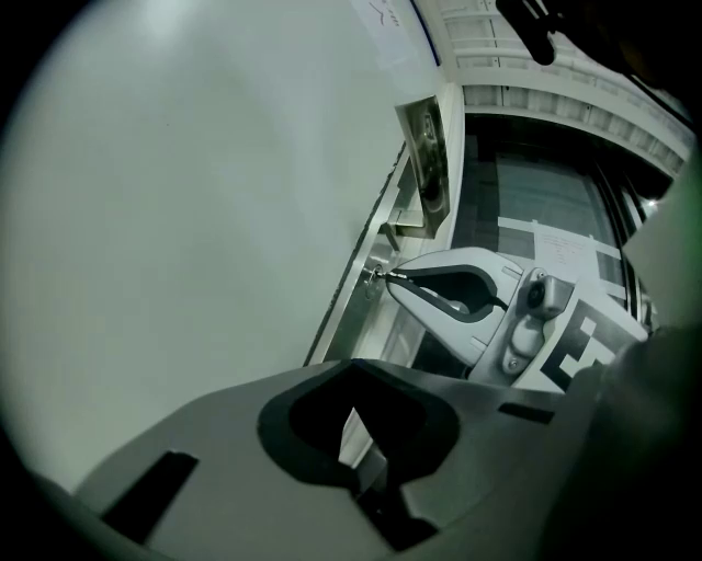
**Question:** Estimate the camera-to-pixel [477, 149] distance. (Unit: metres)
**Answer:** ~0.632 metres

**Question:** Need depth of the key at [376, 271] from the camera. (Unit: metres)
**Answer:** ~0.176 metres

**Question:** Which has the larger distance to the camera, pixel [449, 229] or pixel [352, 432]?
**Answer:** pixel [449, 229]

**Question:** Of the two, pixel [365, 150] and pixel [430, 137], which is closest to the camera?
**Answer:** pixel [430, 137]

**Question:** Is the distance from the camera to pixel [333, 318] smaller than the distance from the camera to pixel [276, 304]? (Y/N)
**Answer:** N

